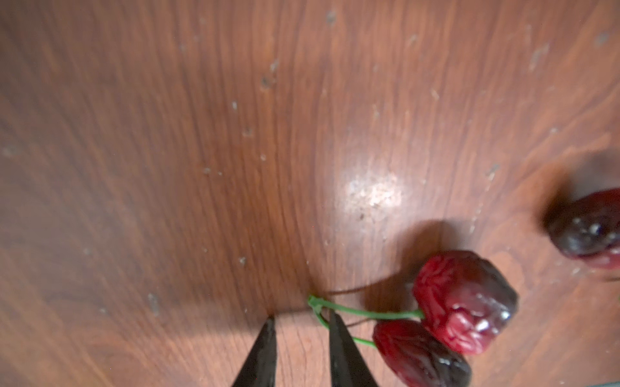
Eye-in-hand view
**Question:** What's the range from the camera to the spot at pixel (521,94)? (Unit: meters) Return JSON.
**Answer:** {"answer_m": 0.064}

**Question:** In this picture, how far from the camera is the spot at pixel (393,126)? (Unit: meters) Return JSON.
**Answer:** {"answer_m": 0.064}

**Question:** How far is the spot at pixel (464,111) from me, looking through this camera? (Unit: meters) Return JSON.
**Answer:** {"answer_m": 0.065}

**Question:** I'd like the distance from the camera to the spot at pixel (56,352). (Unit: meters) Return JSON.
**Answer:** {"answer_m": 0.088}

